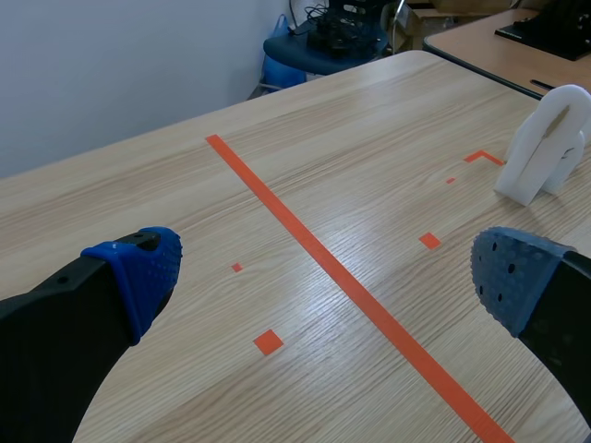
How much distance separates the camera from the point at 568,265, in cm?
Around 7.7 cm.
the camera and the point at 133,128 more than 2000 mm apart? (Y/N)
N.
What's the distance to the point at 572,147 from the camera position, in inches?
Around 16.9 in.
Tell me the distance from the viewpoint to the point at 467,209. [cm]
Around 44.9 cm.
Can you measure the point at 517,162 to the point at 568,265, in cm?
Around 42.2 cm.
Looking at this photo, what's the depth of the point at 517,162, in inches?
Around 17.1 in.
